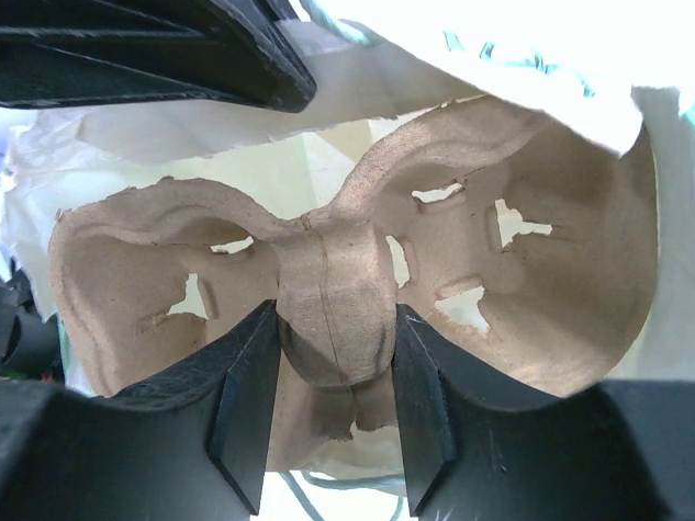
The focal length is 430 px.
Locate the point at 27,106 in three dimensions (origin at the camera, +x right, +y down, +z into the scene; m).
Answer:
(-0.076, -0.036, 0.101)

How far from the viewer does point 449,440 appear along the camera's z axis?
0.07 metres

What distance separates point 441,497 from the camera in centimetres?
8.0

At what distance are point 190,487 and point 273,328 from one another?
6.8cm

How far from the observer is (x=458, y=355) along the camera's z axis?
0.10m

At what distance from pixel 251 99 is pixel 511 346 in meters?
0.12

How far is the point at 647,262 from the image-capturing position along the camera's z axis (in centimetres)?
12.9

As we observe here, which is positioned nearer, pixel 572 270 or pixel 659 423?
pixel 659 423

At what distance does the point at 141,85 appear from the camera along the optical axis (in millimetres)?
108

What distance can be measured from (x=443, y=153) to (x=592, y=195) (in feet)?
0.17

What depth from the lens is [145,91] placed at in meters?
0.11

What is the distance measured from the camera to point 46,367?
0.42 meters

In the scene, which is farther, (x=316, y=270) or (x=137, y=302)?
(x=137, y=302)

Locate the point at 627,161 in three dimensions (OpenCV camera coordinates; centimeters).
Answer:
(8.0, -2.8, 12.4)

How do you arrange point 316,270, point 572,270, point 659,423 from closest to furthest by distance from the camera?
point 659,423 → point 316,270 → point 572,270

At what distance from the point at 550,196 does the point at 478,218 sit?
0.96 inches

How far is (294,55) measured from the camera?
0.365 feet

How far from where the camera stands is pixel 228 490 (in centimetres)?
8.4

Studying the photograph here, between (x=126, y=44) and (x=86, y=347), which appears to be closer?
(x=126, y=44)

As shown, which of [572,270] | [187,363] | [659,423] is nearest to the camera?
[659,423]

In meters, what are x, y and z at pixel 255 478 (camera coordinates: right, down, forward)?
(-0.023, 0.055, 0.108)

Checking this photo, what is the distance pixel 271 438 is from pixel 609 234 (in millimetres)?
125
